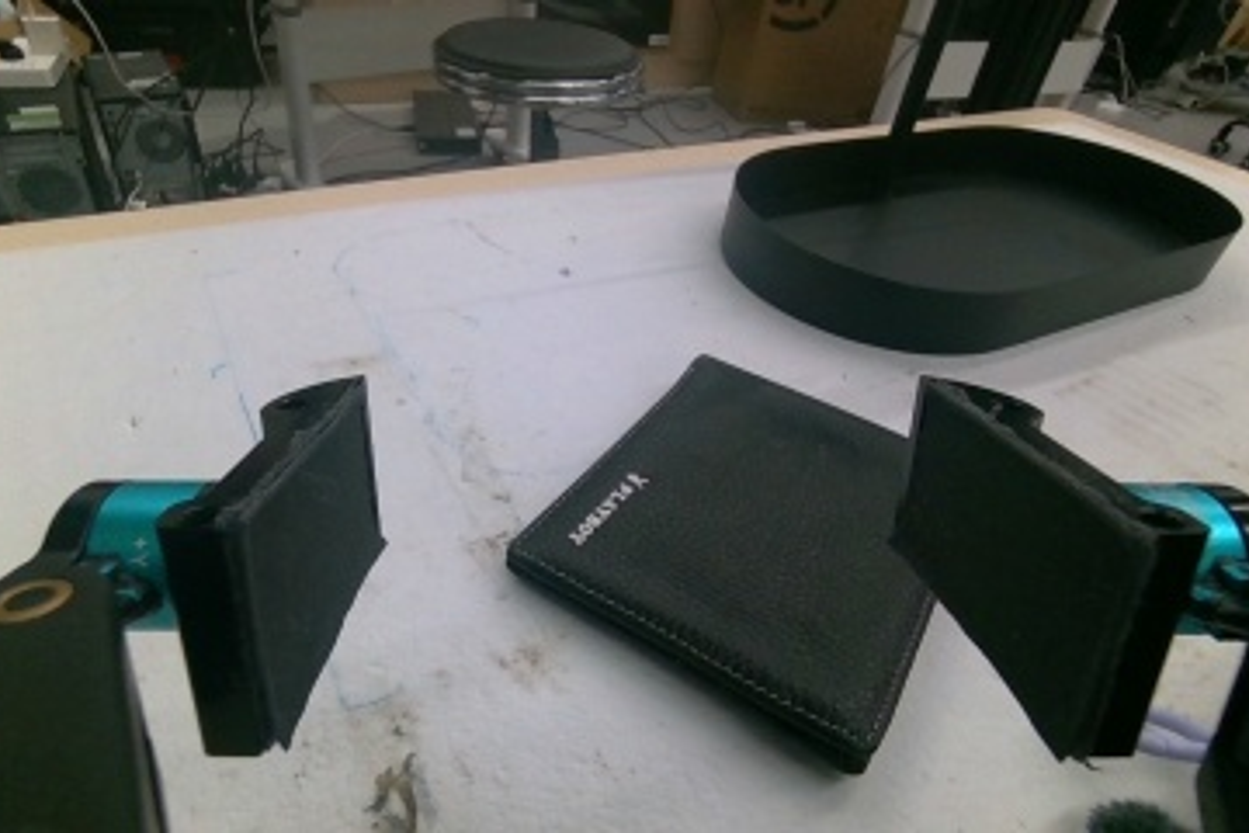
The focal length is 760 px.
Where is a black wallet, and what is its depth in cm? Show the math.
Location: (712, 539)
Edges: (613, 448), (922, 634)
Apparent span = sqrt((922 - 613)^2 + (634 - 448)^2) = 361 px
True span ≈ 9.6 cm
Depth = focal length * true span / apparent span = 760 * 9.6 / 361 = 20.2 cm
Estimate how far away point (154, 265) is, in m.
0.31
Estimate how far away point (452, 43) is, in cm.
108.0
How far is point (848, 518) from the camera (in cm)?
21.3
